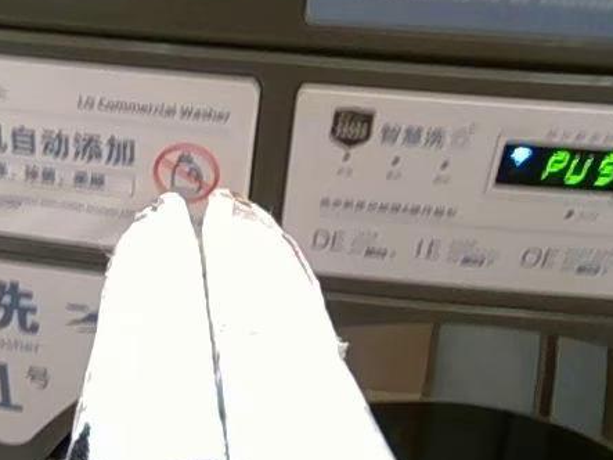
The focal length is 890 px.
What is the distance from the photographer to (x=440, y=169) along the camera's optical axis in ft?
1.471

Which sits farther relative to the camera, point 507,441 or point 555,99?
point 507,441

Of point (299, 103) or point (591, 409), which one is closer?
point (299, 103)

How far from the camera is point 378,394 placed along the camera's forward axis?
1.796 ft

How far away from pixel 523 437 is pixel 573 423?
3.1 cm

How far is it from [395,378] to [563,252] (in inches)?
4.82

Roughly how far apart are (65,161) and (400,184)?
166 mm

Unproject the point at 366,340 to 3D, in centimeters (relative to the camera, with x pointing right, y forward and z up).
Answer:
(3.1, 52.0, -6.1)

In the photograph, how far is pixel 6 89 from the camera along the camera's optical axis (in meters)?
0.428

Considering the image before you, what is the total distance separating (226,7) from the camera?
1.318 feet

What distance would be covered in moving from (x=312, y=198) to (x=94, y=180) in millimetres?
110

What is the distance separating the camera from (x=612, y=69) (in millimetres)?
426

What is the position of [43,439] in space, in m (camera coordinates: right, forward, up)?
(-0.170, 0.565, -0.136)

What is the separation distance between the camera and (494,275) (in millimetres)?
485

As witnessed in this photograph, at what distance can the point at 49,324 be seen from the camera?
0.510 metres

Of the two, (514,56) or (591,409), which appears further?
(591,409)

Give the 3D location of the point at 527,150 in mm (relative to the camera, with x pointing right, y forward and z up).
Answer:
(99, 445, 36)

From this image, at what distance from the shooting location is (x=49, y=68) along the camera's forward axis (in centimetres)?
42.0

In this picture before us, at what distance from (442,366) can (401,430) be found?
0.203 feet

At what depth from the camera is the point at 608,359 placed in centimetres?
53.6

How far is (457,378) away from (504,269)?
0.293ft
